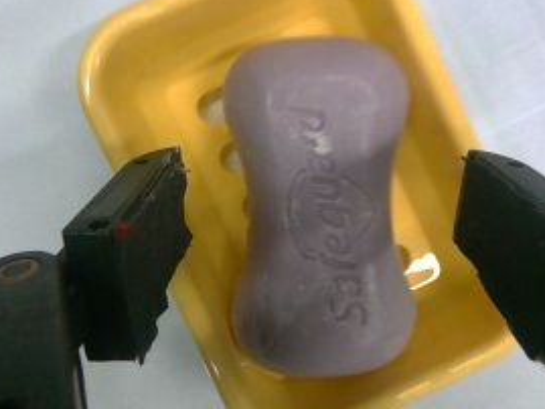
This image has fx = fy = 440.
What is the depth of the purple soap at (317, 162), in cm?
10.7
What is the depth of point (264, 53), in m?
0.094
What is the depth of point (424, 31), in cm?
11.7
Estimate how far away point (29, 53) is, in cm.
14.8
